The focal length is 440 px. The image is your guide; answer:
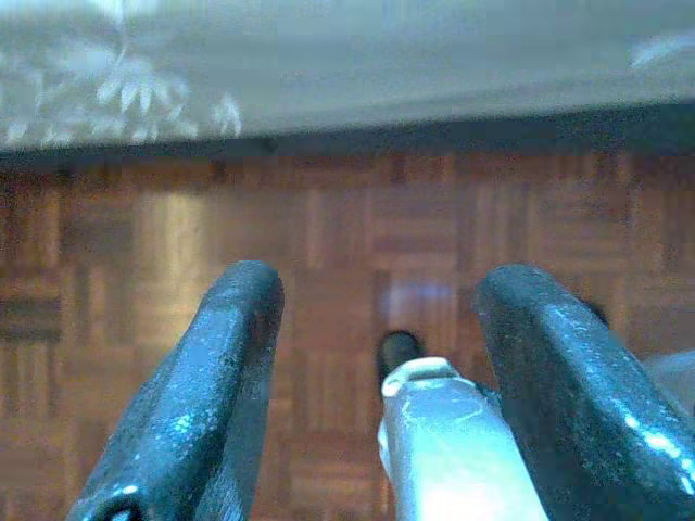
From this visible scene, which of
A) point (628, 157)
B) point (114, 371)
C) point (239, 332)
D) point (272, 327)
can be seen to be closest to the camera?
point (239, 332)

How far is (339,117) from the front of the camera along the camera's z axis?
432 millimetres

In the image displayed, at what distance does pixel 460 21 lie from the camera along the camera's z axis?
0.31 metres

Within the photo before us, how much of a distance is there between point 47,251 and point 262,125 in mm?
533

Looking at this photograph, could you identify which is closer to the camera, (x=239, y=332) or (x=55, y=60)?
(x=239, y=332)

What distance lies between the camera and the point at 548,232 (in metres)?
0.66

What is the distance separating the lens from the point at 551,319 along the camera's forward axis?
0.237 feet

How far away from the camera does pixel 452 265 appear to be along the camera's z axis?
677mm

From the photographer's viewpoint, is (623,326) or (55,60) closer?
(55,60)

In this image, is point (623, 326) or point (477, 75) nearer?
point (477, 75)

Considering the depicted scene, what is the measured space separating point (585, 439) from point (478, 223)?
2.098 ft

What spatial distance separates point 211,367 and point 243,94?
38.8 centimetres

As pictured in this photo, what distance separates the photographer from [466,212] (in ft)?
2.21

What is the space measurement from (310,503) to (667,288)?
2.120ft

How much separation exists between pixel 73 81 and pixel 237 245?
36.0 cm

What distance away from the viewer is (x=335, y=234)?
696 mm

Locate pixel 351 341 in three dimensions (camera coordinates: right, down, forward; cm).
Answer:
(0.1, 12.6, 69.7)

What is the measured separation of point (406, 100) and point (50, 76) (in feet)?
1.03

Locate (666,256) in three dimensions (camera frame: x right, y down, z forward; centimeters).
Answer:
(46.8, -0.8, 64.7)

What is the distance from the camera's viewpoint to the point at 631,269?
2.142ft

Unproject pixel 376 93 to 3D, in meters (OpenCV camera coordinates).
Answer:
(0.023, -0.151, 0.394)

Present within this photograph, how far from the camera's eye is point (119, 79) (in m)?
0.38

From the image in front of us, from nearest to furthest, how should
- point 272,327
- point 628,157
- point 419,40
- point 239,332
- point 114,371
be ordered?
1. point 239,332
2. point 272,327
3. point 419,40
4. point 628,157
5. point 114,371
